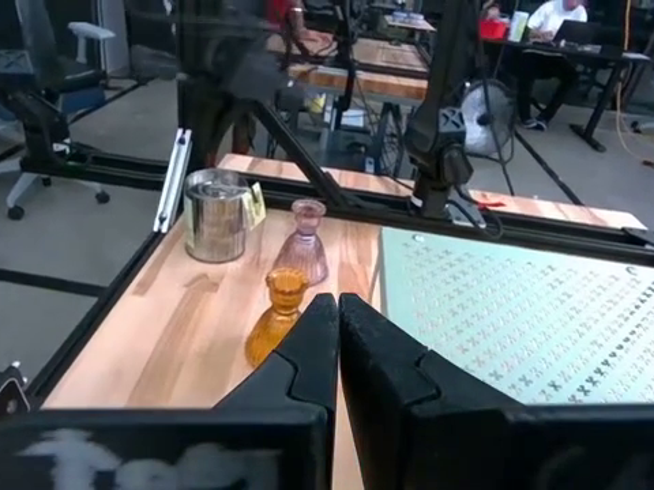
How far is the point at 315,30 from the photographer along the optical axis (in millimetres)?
1776

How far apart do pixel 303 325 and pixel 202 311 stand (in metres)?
0.41

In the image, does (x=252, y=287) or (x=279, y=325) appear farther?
(x=252, y=287)

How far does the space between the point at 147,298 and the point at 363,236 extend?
1.019 feet

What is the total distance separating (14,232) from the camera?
1868mm

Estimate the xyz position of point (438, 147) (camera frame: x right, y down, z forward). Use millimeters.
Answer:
(149, -132, 609)

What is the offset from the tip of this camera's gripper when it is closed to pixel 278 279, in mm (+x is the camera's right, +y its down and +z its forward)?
(-48, 12, 283)

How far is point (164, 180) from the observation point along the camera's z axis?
661mm

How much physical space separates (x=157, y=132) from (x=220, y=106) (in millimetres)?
2627

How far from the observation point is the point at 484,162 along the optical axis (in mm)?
3376

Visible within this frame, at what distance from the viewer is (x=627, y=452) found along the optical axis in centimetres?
3.6

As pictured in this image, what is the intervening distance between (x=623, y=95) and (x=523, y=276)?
16.324ft

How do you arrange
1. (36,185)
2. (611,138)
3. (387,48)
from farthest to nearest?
(611,138) → (36,185) → (387,48)

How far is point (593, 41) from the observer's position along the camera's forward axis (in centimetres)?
382.7

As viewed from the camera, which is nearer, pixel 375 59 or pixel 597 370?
pixel 597 370

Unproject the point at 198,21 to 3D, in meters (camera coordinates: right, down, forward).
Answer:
(-0.123, -0.214, 0.414)

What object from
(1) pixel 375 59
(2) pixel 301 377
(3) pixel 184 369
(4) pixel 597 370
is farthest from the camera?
(1) pixel 375 59

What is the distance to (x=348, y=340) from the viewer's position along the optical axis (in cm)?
8.9

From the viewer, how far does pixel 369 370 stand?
0.08m

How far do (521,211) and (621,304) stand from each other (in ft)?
0.77

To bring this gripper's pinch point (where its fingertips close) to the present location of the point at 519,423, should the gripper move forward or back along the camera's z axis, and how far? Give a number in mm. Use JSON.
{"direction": "back", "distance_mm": 74}

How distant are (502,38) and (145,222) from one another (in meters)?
3.26

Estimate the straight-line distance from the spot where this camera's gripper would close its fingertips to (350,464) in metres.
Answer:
0.29

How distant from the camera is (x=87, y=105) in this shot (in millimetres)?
2075

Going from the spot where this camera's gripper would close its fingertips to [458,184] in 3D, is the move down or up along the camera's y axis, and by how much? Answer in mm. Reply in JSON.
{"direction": "up", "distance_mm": 105}

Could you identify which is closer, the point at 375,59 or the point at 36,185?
the point at 375,59

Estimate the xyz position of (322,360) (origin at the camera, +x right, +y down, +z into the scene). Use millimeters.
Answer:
(-1, 19, 72)
